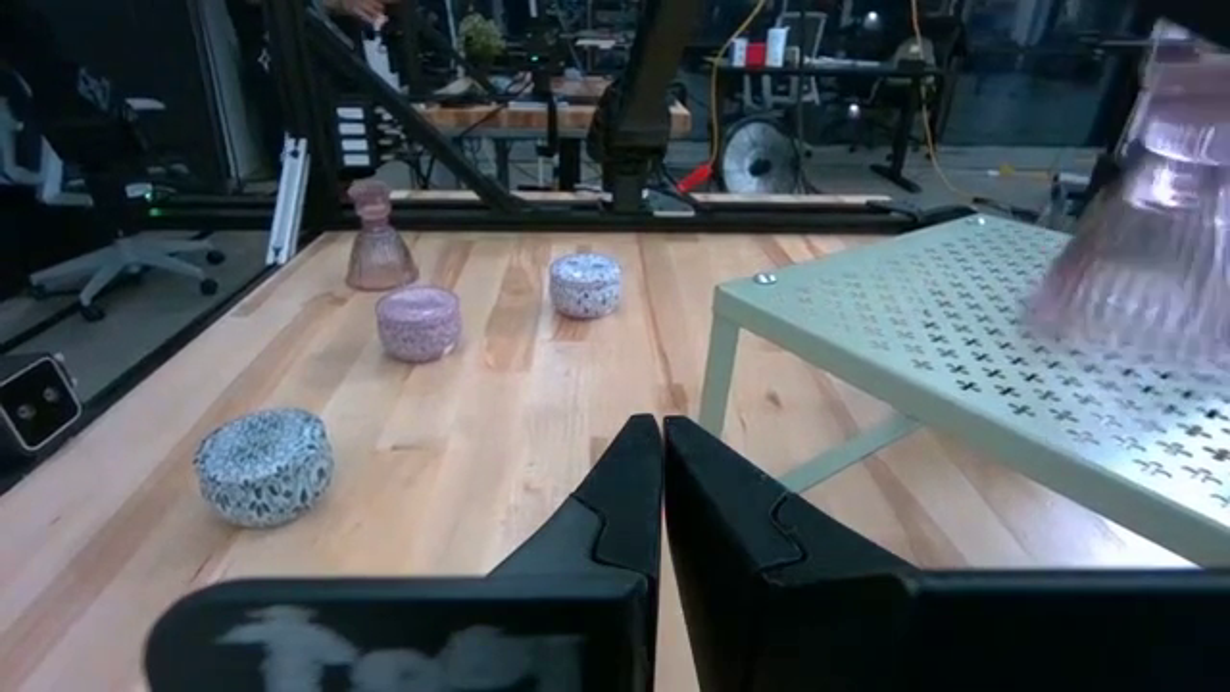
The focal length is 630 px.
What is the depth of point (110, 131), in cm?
70.5
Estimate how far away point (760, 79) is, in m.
3.752
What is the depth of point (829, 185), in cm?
419.4
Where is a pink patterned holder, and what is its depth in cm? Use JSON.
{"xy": [381, 268], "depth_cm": 59.6}
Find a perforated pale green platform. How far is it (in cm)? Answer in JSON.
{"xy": [894, 314], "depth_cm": 24.0}
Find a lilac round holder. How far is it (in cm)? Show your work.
Position in the image: (419, 308)
Endpoints: (377, 324), (460, 324)
Apparent span = 460 - 377 = 83 px
Physical span ≈ 5.9 cm
Depth = focal length × physical span / apparent span = 630 × 5.9 / 83 = 44.8 cm
